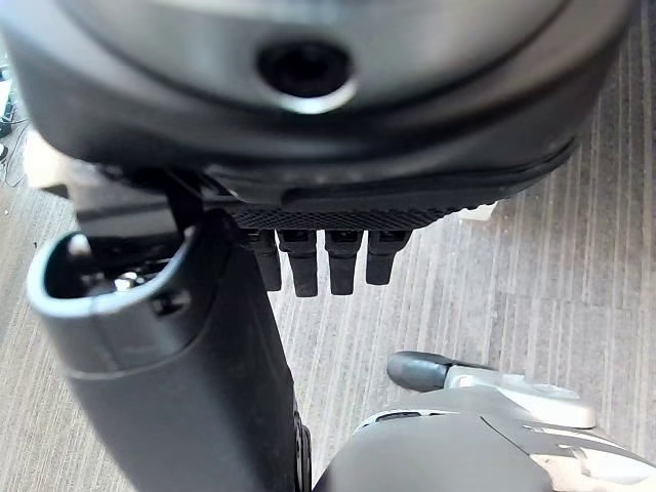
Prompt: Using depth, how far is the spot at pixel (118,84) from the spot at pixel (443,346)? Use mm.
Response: 627 millimeters

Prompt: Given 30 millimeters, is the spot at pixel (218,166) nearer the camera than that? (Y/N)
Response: N

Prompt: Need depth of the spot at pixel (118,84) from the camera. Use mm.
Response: 44 millimeters

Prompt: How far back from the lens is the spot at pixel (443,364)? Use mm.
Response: 550 millimeters

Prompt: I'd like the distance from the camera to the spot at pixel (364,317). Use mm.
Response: 638 millimeters

